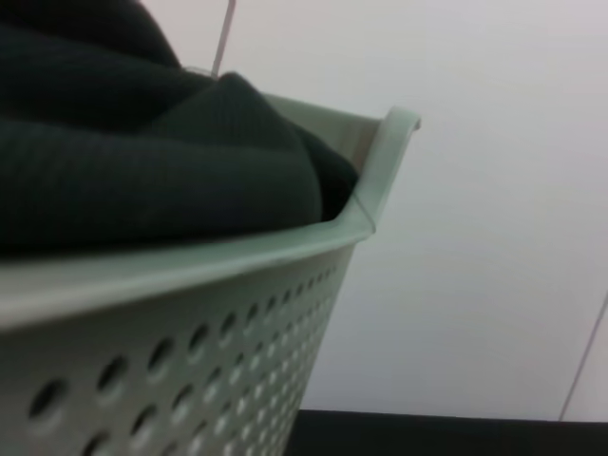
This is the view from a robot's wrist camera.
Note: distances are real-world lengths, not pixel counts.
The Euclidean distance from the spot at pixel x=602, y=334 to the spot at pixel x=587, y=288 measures five centimetres.
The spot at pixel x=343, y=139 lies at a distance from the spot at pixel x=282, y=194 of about fourteen centimetres.
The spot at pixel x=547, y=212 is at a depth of forty-six centimetres.
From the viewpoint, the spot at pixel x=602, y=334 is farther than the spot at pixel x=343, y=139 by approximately twenty-seven centimetres.
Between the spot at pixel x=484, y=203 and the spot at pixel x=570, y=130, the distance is nine centimetres.
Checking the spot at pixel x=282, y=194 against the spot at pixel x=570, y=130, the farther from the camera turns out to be the spot at pixel x=570, y=130.
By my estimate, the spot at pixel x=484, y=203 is forty-four centimetres from the camera.
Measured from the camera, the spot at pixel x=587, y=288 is forty-nine centimetres away.
